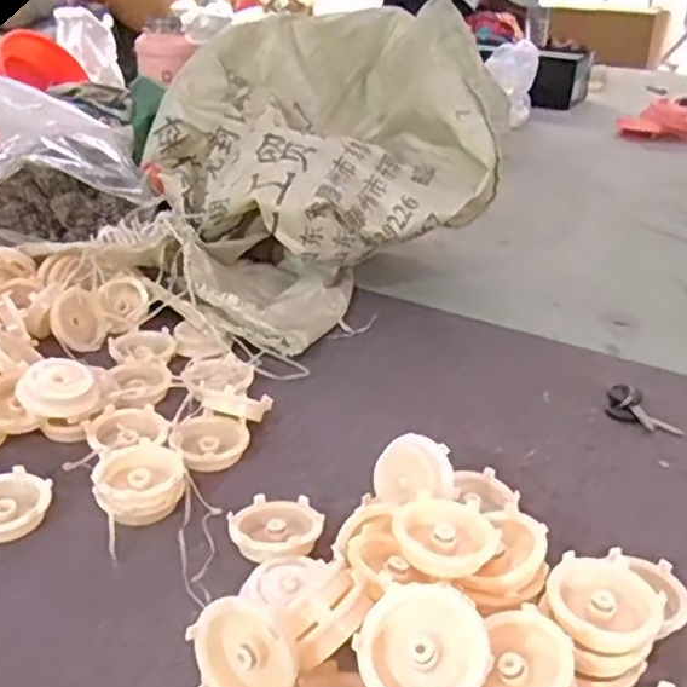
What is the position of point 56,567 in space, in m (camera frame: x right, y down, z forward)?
(-0.175, 0.136, 0.465)

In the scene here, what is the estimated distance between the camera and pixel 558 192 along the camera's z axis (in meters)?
1.22

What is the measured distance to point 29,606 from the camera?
0.44 metres

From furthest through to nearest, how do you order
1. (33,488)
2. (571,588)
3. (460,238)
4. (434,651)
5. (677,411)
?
(460,238) > (677,411) > (33,488) > (571,588) > (434,651)

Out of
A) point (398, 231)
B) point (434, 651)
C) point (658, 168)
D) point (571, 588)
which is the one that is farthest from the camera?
point (658, 168)

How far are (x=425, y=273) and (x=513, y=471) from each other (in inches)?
16.80

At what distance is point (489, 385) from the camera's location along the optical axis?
695 mm

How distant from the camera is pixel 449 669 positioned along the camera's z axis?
1.154 feet

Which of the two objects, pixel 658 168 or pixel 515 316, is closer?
pixel 515 316

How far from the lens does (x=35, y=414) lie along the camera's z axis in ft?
1.85

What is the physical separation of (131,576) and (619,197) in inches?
40.74

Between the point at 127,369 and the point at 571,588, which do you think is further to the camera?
the point at 127,369

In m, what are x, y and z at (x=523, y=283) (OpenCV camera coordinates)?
(0.218, -0.073, 0.931)

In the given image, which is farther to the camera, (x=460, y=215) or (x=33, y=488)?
(x=460, y=215)

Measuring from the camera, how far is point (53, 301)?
68.6 cm

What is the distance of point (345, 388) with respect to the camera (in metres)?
0.67

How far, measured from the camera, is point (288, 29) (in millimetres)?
858

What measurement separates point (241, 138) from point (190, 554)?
46.1 cm

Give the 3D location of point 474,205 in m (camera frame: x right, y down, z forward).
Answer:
(0.136, -0.143, 0.794)

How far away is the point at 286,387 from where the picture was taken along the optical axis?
2.172ft

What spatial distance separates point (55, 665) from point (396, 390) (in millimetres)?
355

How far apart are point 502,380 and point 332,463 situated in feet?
0.69

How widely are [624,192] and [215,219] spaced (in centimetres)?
77.2
